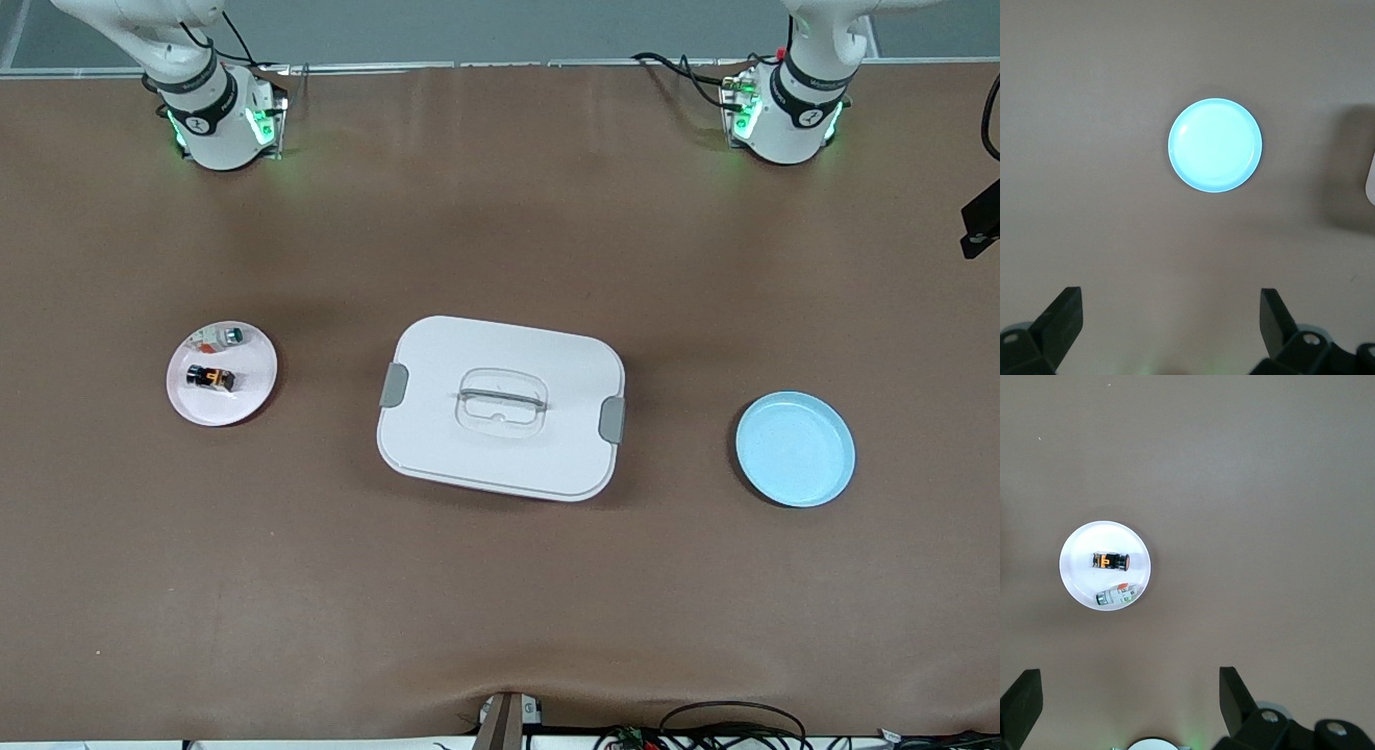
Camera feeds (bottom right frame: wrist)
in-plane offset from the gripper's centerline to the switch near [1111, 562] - left by 6 cm; up by 1 cm
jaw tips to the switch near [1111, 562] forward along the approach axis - 43 cm
